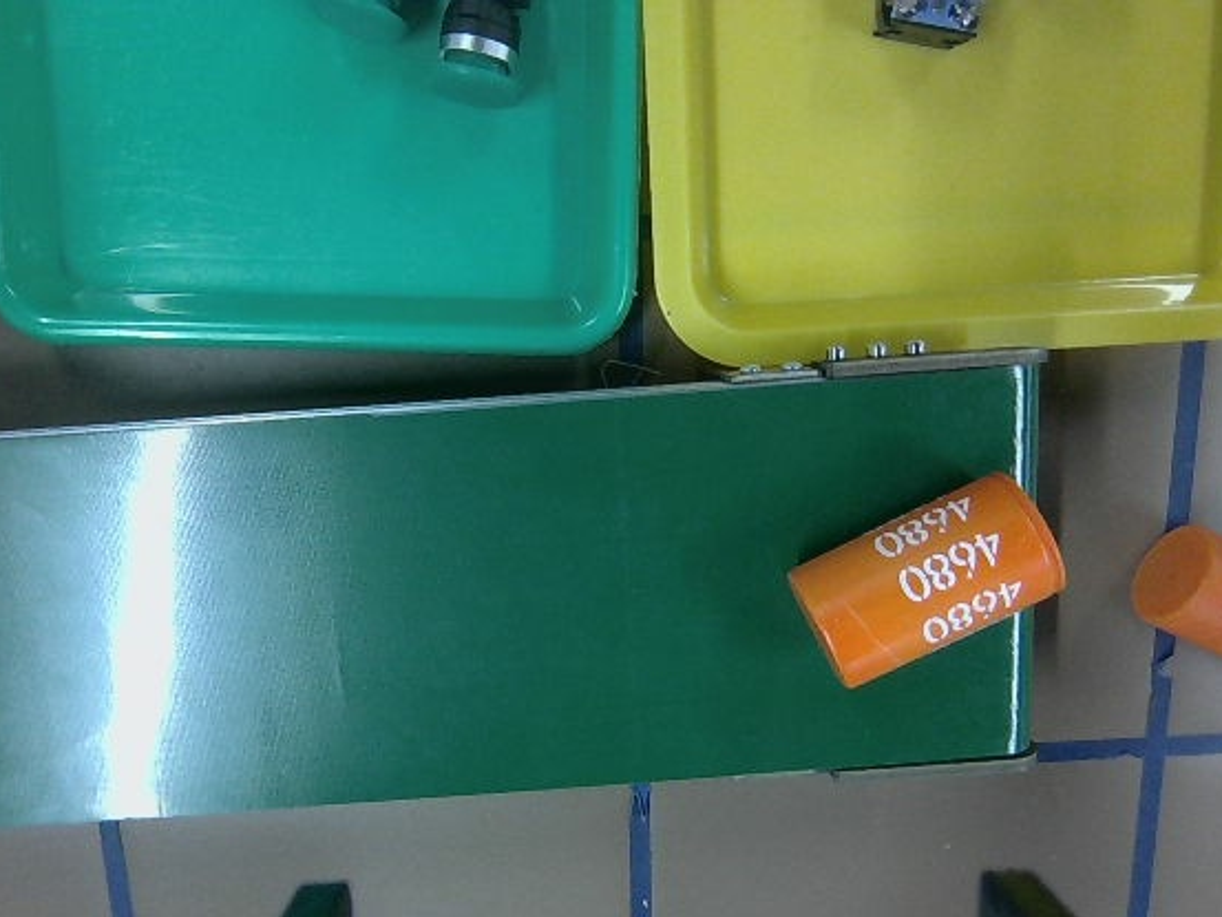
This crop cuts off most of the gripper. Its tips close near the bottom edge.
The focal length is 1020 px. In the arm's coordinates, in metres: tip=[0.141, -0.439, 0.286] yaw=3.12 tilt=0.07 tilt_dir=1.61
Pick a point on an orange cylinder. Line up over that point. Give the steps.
Orange cylinder: at (949, 568)
Going straight down, the gripper lands at: (615, 590)
Offset right in the image ≈ 0.114 m
Offset up in the image ≈ 0.011 m
Image right, in the arm's axes = (cos(yaw), sin(yaw)) = (cos(3.12), sin(3.12)) = (-1.000, 0.022)
Image up, in the arm's axes = (-sin(yaw), cos(yaw)) = (-0.022, -1.000)
Move = offset right × image right + offset up × image up = 0.114 × (-1.000, 0.022) + 0.011 × (-0.022, -1.000) = (-0.114, -0.008) m
Target = tip + move = (0.141, -0.439) + (-0.114, -0.008) = (0.027, -0.447) m
Length of the move = √((-0.114)² + (-0.008)²) = 0.114 m
Already lined up (within 0.02 m)? 0.114 ≥ 0.02, so no
